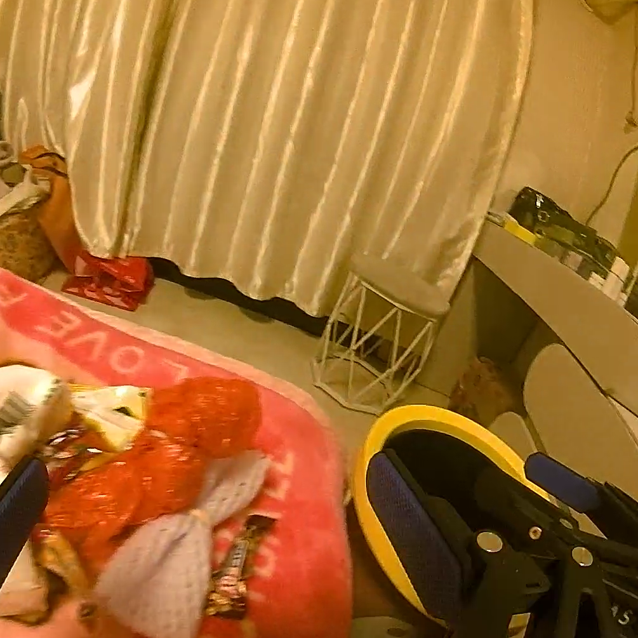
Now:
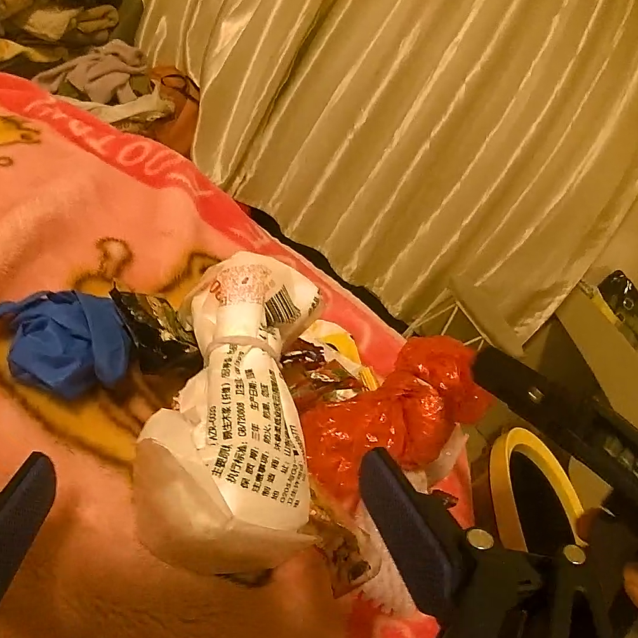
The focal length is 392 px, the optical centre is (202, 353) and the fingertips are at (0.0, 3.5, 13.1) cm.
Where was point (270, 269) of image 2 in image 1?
out of view
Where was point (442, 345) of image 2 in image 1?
[182, 391]
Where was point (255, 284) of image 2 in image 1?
out of view
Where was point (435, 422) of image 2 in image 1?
[176, 468]
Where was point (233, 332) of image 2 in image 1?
out of view
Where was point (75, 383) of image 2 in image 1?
out of view
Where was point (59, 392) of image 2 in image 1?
out of view
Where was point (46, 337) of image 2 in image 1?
out of view
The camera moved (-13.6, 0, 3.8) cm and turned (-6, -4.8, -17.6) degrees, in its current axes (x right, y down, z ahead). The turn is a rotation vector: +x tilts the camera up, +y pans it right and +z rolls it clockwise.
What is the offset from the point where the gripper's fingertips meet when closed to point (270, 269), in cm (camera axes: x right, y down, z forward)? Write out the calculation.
Match in image 1: out of view, so can't triangulate
Depth ≈ 18.9 cm
Right of the camera ≈ 3.3 cm
Down from the camera ≈ -4.2 cm
Offset = (right, down, depth) − fingertips = (3.3, -4.2, 18.9) − (0.0, 3.5, 13.1) = (3.3, -7.7, 5.8) cm
Would the fingertips close on that exact spot? no
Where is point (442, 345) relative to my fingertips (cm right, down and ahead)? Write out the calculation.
Match in image 1: (182, 391)
Lens distortion: too large to triangulate
Depth ≈ 19.1 cm
Right of the camera ≈ 13.6 cm
Down from the camera ≈ -0.5 cm
Offset = (right, down, depth) − fingertips = (13.6, -0.5, 19.1) − (0.0, 3.5, 13.1) = (13.6, -4.0, 6.0) cm
Would the fingertips close on that exact spot? no
